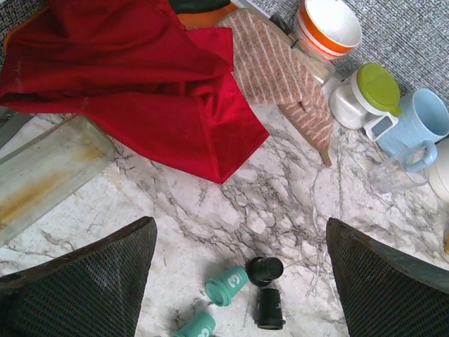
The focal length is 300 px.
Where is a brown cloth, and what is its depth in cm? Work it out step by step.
Position in the image: (271, 75)
Endpoints: (258, 103), (308, 71)
Apparent size = √((308 - 258)² + (103 - 71)²) = 59 px
Physical size ≈ 9.1 cm
Distance from the camera = focal length × physical size / apparent size = 300 × 9.1 / 59 = 46.3 cm
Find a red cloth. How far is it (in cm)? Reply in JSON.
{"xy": [116, 62], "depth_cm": 36.5}
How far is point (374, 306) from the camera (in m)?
0.09
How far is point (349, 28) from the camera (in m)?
0.51
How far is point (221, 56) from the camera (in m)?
0.42
